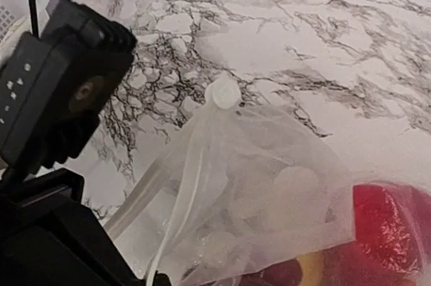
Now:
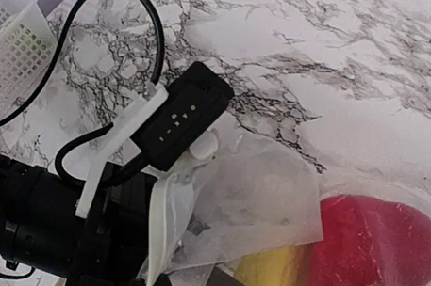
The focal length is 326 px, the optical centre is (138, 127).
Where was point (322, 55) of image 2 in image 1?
[332, 72]
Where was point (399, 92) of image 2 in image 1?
[407, 112]
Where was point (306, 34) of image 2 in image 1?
[317, 50]
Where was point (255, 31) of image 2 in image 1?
[266, 45]
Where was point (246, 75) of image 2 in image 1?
[258, 90]
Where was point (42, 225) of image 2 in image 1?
moved
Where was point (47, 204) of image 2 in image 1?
moved
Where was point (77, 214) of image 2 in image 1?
moved
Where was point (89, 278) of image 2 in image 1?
moved
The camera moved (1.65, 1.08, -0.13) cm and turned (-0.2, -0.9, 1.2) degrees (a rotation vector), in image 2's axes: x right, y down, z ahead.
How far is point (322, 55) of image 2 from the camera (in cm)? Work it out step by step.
Same point in image 1: (332, 72)
Lens distortion: too large to triangulate
Estimated depth ≈ 27.6 cm
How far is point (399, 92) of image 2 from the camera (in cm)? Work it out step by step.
Same point in image 1: (407, 112)
Lens distortion: too large to triangulate
Estimated depth ≈ 22.0 cm
